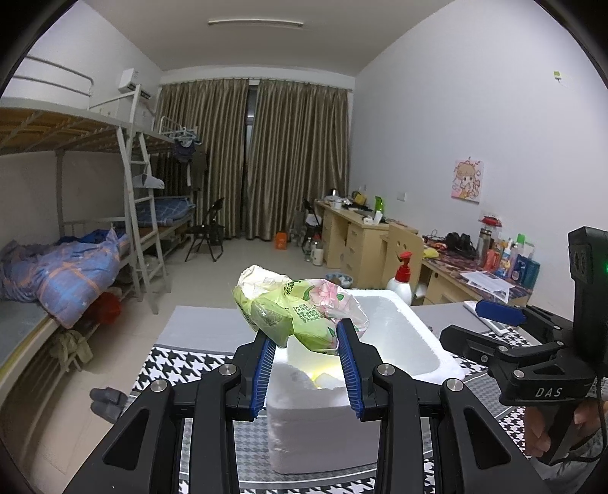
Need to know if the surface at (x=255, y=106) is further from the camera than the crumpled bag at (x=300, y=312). Yes.
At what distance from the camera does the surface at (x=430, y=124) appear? Approx. 1.60 metres.
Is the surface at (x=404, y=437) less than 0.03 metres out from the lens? No.
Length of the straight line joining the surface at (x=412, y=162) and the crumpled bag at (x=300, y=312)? Approx. 2.36 metres.
